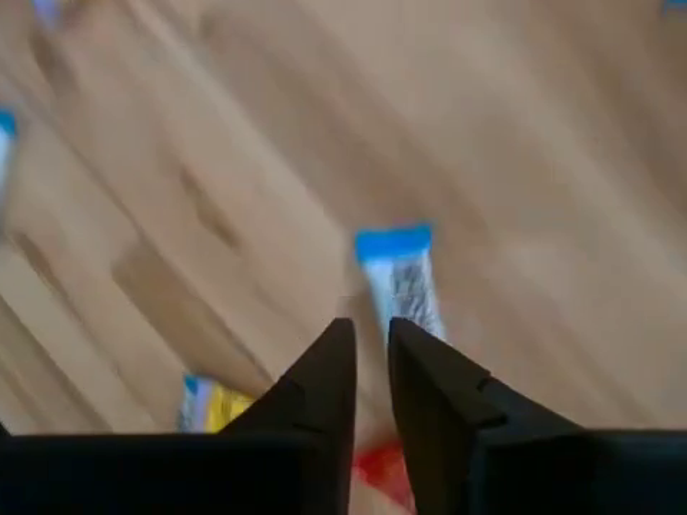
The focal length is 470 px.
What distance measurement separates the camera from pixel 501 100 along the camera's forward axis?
0.183 m

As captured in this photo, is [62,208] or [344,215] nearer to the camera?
[344,215]

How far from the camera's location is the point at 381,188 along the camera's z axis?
20.7cm

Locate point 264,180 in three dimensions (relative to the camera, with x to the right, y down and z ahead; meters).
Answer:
(-0.039, -0.037, 0.224)

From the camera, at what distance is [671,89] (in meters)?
0.165

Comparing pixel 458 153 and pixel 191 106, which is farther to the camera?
pixel 191 106

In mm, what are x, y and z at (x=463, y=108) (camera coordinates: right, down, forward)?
(48, -60, 188)

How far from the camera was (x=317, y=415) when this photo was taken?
6.2 cm

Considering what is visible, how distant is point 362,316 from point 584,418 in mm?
107

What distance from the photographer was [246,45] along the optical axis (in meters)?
0.209

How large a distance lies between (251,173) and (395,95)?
7.8 centimetres

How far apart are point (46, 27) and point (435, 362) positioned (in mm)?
274

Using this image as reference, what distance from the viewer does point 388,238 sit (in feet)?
0.683

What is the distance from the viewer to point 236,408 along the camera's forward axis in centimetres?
25.3

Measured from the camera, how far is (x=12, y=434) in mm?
343

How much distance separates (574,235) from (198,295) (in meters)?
0.187

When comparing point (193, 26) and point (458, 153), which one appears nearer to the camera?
point (458, 153)

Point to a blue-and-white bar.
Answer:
(398, 281)
